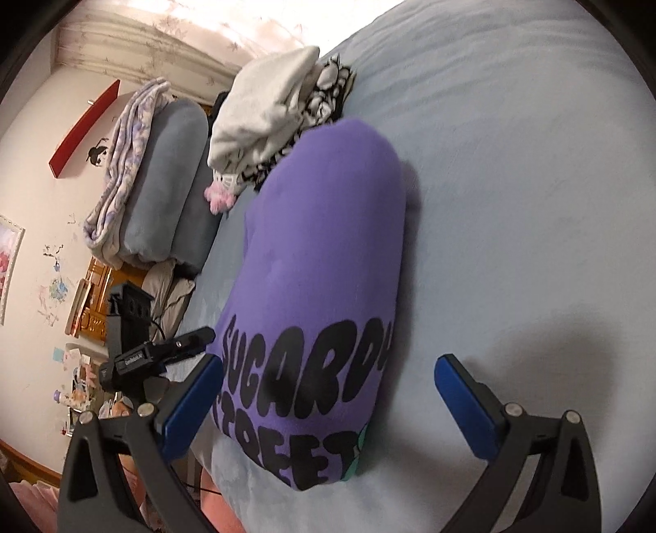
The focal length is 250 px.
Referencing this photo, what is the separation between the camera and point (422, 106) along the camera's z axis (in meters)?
0.218

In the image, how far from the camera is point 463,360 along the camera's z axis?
0.123 metres

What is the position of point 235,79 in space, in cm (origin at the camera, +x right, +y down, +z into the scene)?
(-21.4, -46.4, 40.4)

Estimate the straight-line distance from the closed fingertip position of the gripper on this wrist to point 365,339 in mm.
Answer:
19

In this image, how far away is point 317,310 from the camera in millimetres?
130

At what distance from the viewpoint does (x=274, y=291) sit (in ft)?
0.459

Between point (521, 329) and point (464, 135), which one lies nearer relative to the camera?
point (521, 329)

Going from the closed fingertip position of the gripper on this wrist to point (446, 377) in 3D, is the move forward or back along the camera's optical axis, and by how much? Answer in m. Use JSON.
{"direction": "back", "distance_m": 0.031}

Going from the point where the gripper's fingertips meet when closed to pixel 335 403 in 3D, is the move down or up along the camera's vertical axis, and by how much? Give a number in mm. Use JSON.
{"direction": "down", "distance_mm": 27}

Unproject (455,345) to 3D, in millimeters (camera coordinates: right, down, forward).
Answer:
(74, 37, 130)

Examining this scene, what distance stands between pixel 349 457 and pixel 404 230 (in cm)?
16.8

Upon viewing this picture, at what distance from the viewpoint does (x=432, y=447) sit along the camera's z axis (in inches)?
4.42

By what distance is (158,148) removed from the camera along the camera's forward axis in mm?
580

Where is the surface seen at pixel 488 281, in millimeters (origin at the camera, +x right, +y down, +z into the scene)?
(94, 0, 127)

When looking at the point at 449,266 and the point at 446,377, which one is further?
the point at 449,266

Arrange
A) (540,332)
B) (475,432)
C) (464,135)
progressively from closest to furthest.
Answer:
(475,432), (540,332), (464,135)

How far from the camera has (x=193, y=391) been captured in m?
0.081

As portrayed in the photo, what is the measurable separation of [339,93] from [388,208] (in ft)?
1.268

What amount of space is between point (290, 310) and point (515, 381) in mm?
128

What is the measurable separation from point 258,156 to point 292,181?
34.8cm

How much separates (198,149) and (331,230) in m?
0.848

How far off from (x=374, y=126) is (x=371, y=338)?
0.278 meters

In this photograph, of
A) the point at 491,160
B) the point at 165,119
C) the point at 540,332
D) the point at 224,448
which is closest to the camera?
the point at 540,332

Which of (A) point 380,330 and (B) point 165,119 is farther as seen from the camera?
(B) point 165,119

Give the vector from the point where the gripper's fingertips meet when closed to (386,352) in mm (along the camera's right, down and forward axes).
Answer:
(33, 6, 14)

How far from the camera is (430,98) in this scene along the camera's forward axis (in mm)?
215

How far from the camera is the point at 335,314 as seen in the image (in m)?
0.129
